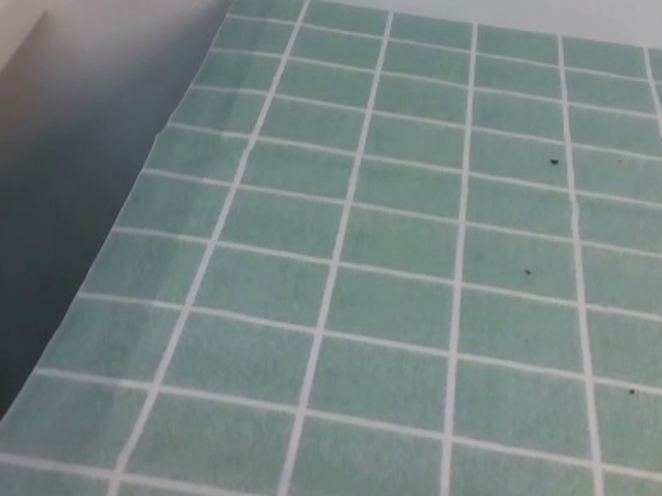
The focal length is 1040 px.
Q1. What's the camera depth reading for pixel (6, 257) (cm)? Round it.
A1. Pixel (6, 257) sits about 68 centimetres away.

Q2. In three-dimensional space, how far apart are pixel (69, 212) and pixel (54, 202) (cm)? Round it.
A2. My estimate is 1 centimetre.

Q3. Is the separation between pixel (54, 202) and the camera under 100 centimetres? True or false?
A3. True.

Q4. Give me the depth of pixel (424, 133). I need it in cm. Round it.
A4. Maybe 45 centimetres.

Q5. Please tell me the depth of pixel (156, 124) as seen from the camera. I need it in cm. Round it.
A5. It's 60 centimetres away.

Q6. Which sits in front relative to the camera, pixel (311, 73) or pixel (650, 441)?
A6. The closer one is pixel (650, 441).

